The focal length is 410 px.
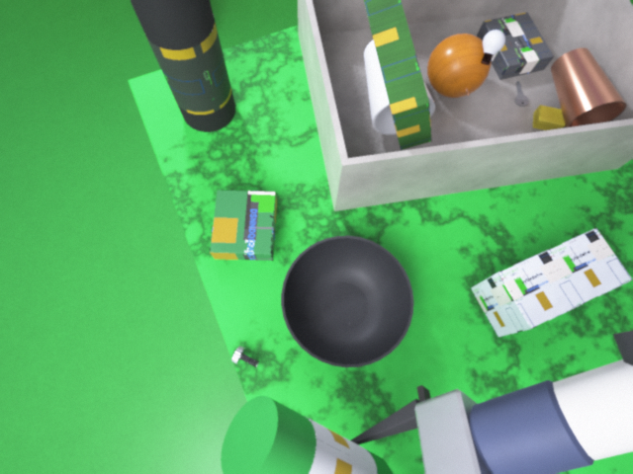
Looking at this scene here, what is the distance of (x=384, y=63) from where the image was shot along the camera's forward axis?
421mm

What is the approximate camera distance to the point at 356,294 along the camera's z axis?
0.501 metres

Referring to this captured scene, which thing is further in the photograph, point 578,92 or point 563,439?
point 578,92

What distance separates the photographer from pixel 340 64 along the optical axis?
2.028ft

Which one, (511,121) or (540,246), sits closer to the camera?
(540,246)

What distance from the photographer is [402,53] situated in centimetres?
41.8

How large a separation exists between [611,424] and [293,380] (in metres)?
0.308

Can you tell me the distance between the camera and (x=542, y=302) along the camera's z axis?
1.408ft

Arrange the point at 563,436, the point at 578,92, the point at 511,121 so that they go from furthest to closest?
1. the point at 511,121
2. the point at 578,92
3. the point at 563,436

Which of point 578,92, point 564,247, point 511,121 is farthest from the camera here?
point 511,121

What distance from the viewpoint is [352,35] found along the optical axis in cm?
63.8

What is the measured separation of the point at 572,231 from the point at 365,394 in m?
0.342

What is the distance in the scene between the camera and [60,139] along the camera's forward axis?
160.4cm

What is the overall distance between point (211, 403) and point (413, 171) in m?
1.115

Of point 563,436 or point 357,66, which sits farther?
point 357,66

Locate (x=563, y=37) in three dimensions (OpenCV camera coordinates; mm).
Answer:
(373, -303, 627)

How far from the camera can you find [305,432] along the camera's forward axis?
0.303m

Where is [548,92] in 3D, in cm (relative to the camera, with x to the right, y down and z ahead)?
(34.2, -21.4, 61.1)

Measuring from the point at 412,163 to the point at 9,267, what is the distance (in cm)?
153.3

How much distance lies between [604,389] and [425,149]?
0.888 feet

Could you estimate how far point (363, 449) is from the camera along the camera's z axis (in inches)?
13.89

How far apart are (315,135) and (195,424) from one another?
1072mm

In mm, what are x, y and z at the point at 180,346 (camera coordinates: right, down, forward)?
(-445, 358, 1357)
